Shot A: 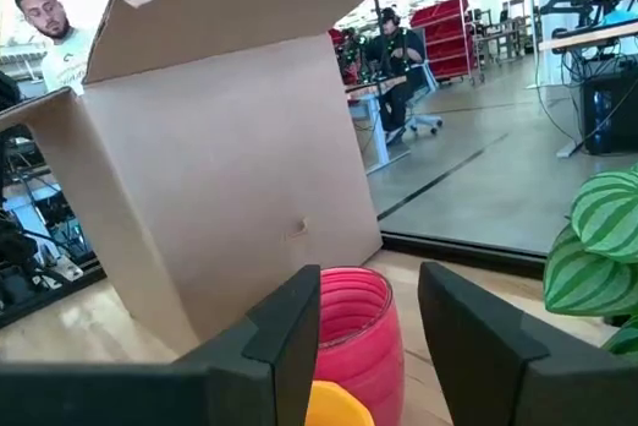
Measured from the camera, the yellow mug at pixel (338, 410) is 7.0 inches away.
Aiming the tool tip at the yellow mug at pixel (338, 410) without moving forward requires 0.4 inches to the left and 3.4 inches down.
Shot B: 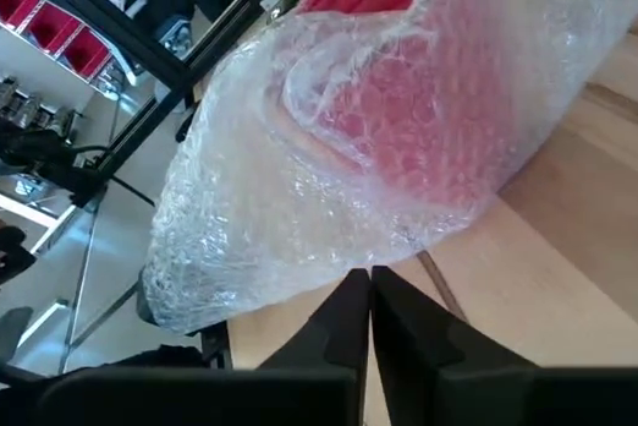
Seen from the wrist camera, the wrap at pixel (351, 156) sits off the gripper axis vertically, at 1.2 inches up.
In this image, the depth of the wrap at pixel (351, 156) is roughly 5.0 inches.
